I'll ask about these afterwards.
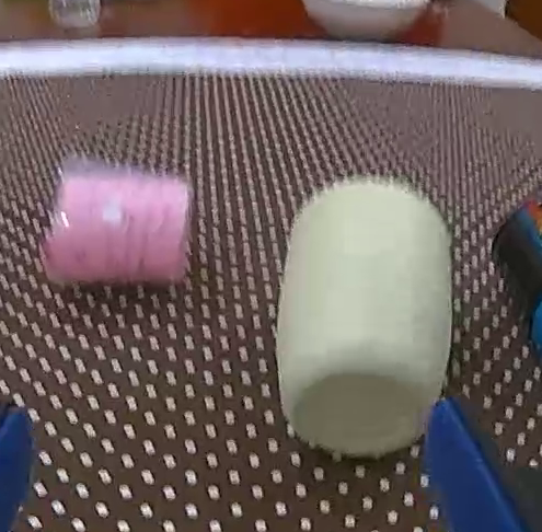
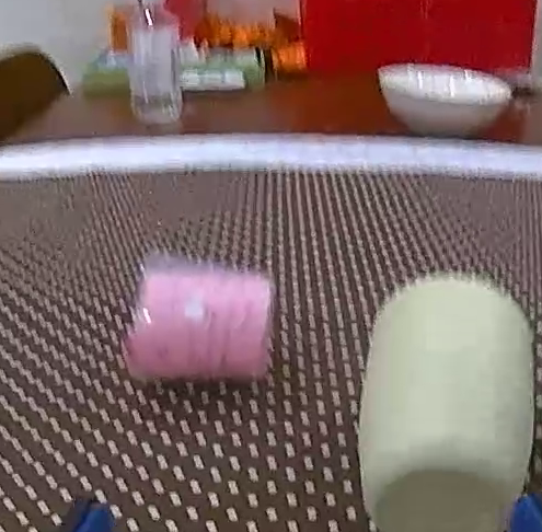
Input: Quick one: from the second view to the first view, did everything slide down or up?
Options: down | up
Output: up
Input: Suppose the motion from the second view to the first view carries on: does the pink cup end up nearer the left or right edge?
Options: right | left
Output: left
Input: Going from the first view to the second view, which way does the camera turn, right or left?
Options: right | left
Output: left
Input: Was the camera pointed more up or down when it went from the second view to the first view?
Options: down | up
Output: down
